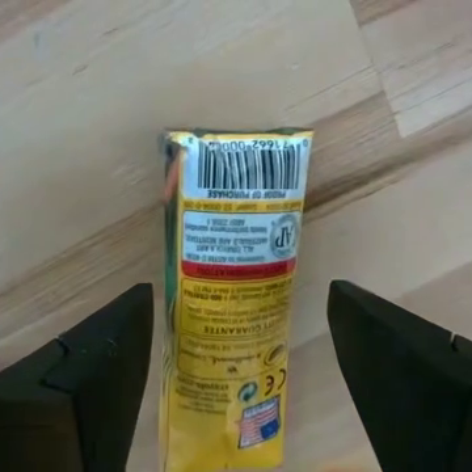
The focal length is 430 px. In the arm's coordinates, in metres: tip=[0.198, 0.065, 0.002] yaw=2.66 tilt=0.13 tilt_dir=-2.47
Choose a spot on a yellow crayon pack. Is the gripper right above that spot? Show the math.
Yellow crayon pack: at (228, 289)
Where the gripper would land: (252, 303)
Offset right in the picture ~ -0.006 m
Offset up in the picture ~ 0.005 m
Picture right, in the arm's axes = (cos(yaw), sin(yaw)) = (cos(2.66), sin(2.66)) = (-0.886, 0.463)
Picture up, in the arm's axes = (-sin(yaw), cos(yaw)) = (-0.463, -0.886)
Move = offset right * picture right + offset up * picture up = -0.006 * (-0.886, 0.463) + 0.005 * (-0.463, -0.886) = (0.003, -0.007) m
Goal = tip + move = (0.198, 0.065) + (0.003, -0.007) = (0.201, 0.058) m
Length of the move = sqrt(0.003**2 + (-0.007)**2) = 0.008 m
Lined up (within 0.02 m)? 0.008 < 0.02, so yes
